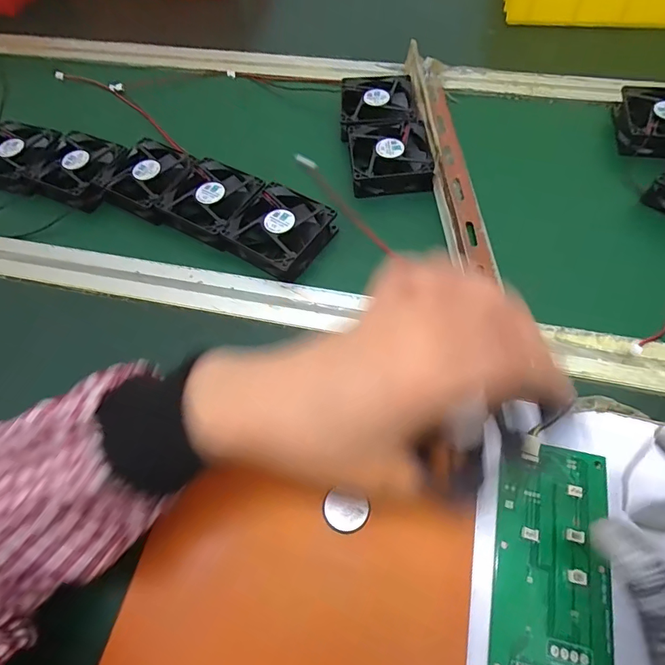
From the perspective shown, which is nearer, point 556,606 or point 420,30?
point 556,606

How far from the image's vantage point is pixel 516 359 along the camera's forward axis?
17.7cm

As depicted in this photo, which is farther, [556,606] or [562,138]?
[562,138]

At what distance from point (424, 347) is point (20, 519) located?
0.646 ft

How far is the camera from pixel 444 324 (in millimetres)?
194

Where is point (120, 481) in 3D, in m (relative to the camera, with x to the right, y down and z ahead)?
(-0.099, 0.069, 0.203)

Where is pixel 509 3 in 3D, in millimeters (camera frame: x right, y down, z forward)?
(224, -414, 551)

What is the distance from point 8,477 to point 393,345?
0.623 feet

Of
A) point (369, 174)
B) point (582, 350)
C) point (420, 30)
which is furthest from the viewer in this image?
point (420, 30)

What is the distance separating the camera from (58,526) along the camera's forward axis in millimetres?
207

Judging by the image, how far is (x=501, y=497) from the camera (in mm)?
281

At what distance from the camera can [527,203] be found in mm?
531

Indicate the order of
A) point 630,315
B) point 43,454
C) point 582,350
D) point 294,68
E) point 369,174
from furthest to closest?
1. point 294,68
2. point 630,315
3. point 369,174
4. point 582,350
5. point 43,454

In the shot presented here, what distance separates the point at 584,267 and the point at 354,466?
17.90 inches

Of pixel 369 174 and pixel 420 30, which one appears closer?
pixel 369 174

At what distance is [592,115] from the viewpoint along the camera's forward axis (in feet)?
1.601

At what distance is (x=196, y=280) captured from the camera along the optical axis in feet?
1.325

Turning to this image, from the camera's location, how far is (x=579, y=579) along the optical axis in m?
0.253

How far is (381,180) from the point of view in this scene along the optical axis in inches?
16.97

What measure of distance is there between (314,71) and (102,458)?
1.739 feet

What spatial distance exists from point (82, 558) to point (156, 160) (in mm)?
386

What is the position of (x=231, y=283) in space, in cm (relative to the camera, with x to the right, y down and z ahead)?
(-9.1, -4.5, 39.6)

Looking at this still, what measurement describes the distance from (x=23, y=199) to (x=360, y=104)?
15.03 inches
